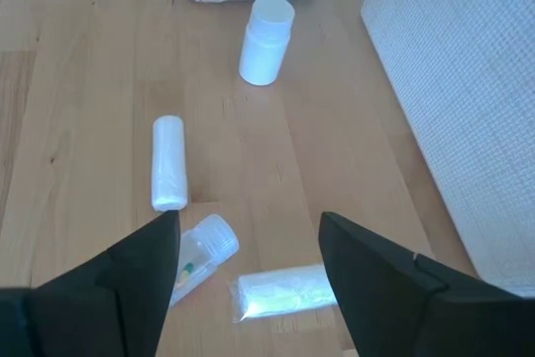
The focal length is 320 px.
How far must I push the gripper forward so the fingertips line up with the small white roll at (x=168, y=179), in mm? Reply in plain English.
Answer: The fingertips would come level with the small white roll at (x=168, y=179) after a forward move of 129 millimeters.
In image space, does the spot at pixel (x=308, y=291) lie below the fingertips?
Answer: Yes.
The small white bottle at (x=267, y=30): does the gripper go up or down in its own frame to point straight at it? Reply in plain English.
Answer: To aim directly at the small white bottle at (x=267, y=30), the end effector must shift, in its own frame, up.
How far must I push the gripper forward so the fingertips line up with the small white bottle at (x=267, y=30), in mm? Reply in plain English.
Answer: The fingertips would come level with the small white bottle at (x=267, y=30) after a forward move of 192 millimeters.
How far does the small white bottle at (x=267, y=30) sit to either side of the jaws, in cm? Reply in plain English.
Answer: With respect to the gripper tips, the lateral displacement of the small white bottle at (x=267, y=30) is 2.8 centimeters to the right.
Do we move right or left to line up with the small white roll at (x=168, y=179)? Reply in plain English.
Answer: To bring the tool in line with the small white roll at (x=168, y=179), nudge it left.
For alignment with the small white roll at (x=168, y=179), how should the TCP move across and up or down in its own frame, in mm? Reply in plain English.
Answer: In the end effector's frame, pointing the fingers straight at the small white roll at (x=168, y=179) calls for a shift of 49 millimeters to the left and 29 millimeters down.
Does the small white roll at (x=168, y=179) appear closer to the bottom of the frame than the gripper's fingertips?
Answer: No.
